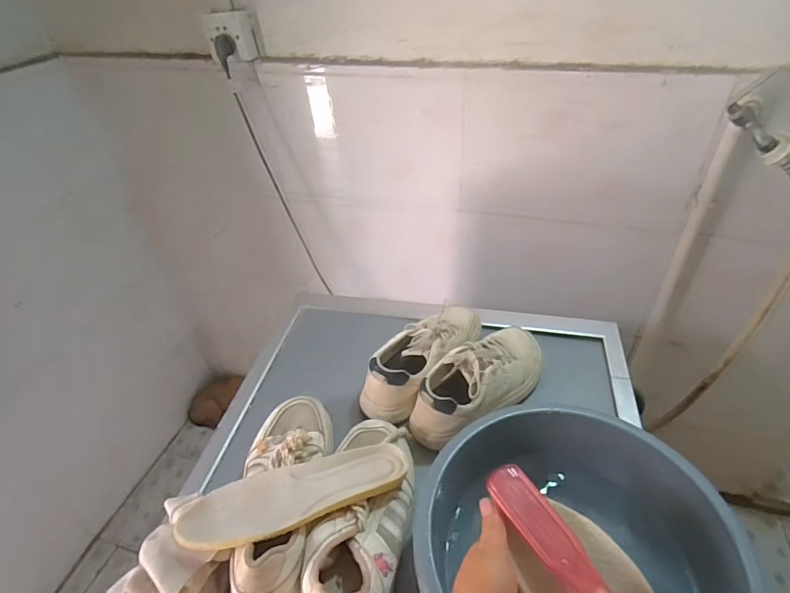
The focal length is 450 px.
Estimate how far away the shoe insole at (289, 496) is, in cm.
48.5
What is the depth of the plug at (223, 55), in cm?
92.3
